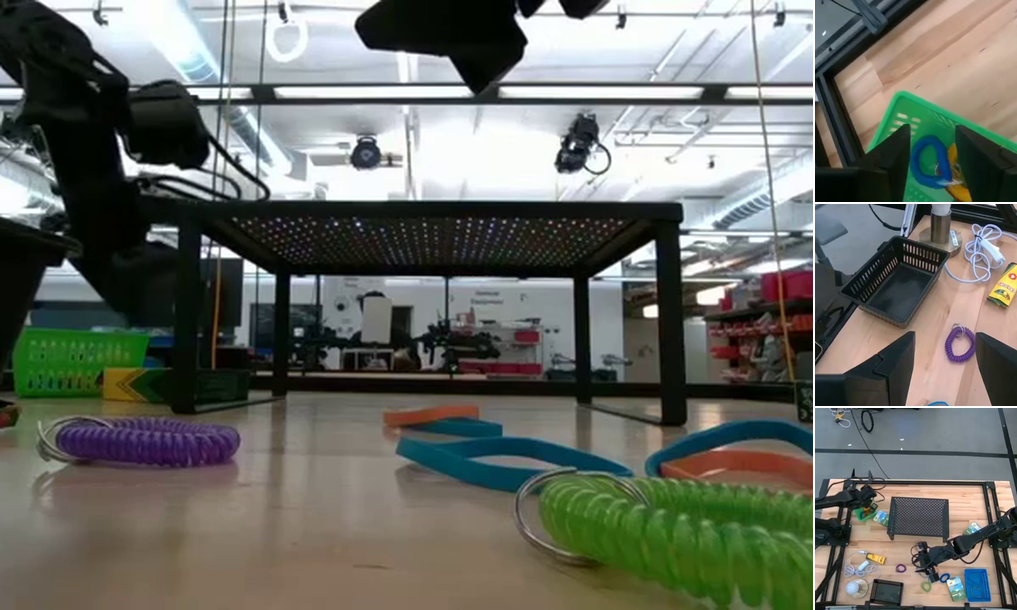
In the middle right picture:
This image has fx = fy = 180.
How far forward must the end effector still travel before its fingertips draw even with the yellow flat crayon box seen at x=1005, y=284? Report lengths in millimeters. Answer: 221 millimeters
Distance, please: fingertips to the black slotted plastic tray seen at x=893, y=280. Report lengths in millimeters. Answer: 262 millimeters
Looking at the image, is the yellow flat crayon box seen at x=1005, y=284 situated on the gripper's left or right? Answer: right
